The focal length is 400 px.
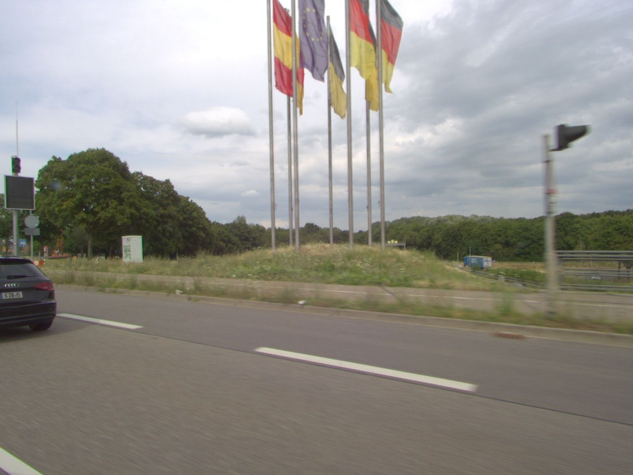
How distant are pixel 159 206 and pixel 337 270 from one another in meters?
40.5

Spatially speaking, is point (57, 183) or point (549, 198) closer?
point (549, 198)

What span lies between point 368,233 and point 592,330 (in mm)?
24589

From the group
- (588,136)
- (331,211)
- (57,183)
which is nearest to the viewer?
(588,136)

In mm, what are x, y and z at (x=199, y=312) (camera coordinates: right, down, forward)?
(-2857, 1745, 9496)

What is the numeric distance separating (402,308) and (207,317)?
4.37 metres

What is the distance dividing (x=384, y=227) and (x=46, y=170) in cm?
3507

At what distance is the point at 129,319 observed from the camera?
8521 mm

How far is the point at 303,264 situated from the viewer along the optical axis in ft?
69.8

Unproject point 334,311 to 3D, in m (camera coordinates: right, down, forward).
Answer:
(0.41, 1.67, 9.21)

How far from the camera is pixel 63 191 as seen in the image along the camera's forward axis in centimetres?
3798

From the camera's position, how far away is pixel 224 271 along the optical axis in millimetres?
18157

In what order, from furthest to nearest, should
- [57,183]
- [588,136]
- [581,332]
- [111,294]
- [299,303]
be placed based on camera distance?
[57,183] → [111,294] → [299,303] → [588,136] → [581,332]

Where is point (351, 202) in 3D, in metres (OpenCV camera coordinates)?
(2.22, -2.15, 25.48)

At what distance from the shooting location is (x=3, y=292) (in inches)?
226

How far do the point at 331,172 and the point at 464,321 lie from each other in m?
26.4

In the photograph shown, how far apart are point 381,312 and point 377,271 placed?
8.79 m

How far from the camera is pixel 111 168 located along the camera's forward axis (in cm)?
4118

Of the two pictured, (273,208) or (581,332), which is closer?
(581,332)

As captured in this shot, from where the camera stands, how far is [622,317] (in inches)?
307

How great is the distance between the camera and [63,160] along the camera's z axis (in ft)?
134

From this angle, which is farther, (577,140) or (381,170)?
(381,170)

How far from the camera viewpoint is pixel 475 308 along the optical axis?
851 cm
